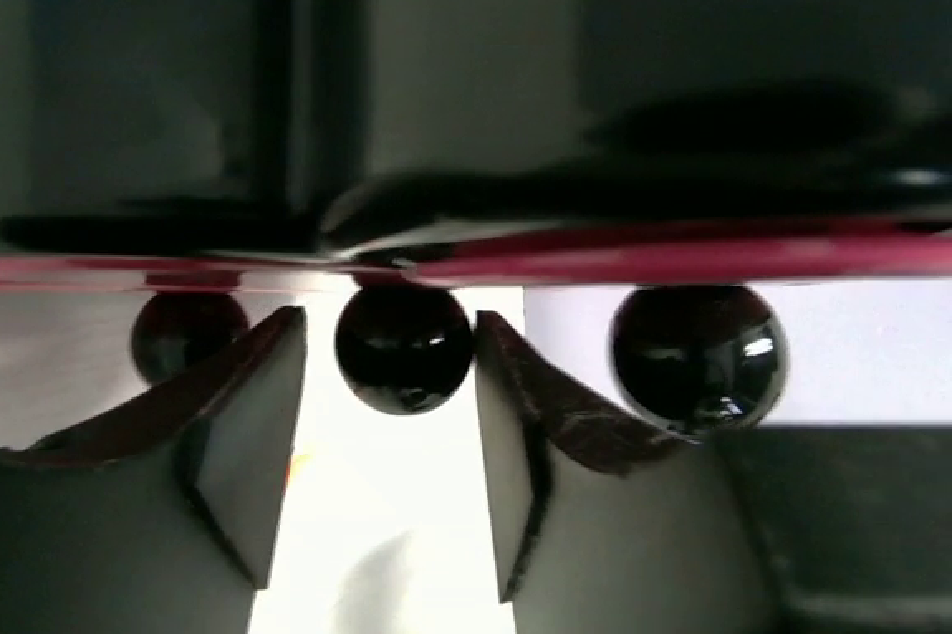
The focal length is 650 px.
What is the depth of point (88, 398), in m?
0.177
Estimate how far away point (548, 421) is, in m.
0.082
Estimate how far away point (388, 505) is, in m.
0.338
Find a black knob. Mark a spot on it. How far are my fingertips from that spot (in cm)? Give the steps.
Where the fingertips would meet: at (386, 322), depth ≈ 14.9 cm
Black knob: at (699, 351), depth ≈ 11.2 cm
Ahead = object depth - fingertip depth = 11.2 - 14.9 = -3.7 cm
Right of the fingertips ≈ 5.6 cm
Down from the fingertips ≈ 0.1 cm
Straight-line distance = √(ahead² + right² + down²) = √((-3.7)² + 5.6² + 0.1²) = 6.7 cm
